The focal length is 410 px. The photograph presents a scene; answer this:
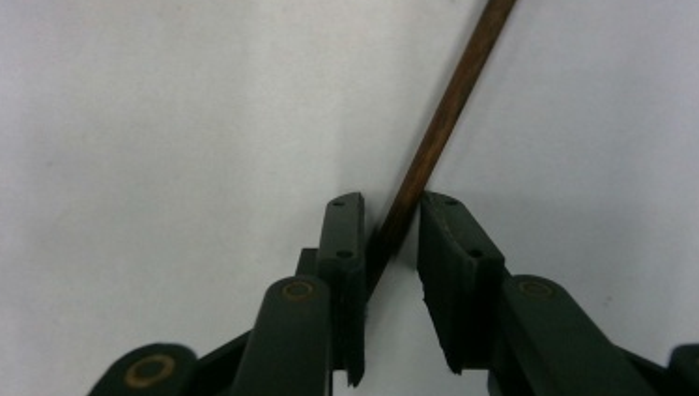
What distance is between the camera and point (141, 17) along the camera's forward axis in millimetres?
101

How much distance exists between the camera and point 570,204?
10.6 cm

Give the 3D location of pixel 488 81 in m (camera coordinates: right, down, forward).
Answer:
(0.035, -0.029, 0.101)

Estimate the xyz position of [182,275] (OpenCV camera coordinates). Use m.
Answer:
(-0.047, 0.022, 0.114)

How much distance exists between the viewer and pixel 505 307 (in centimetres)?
6.6

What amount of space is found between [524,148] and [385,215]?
0.131ft

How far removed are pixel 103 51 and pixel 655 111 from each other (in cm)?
14.0

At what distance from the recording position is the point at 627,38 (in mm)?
97

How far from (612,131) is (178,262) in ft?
0.40

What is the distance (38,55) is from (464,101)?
109 millimetres

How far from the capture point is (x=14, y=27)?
103 mm

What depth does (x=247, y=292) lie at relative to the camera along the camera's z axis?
114 mm

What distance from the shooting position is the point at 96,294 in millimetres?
116

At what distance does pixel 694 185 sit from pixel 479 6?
74mm

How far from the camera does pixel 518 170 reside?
0.343ft

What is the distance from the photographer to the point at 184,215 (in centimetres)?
11.1

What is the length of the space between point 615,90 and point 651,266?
49 mm

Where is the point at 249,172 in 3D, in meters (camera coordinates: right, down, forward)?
(-0.026, -0.007, 0.108)
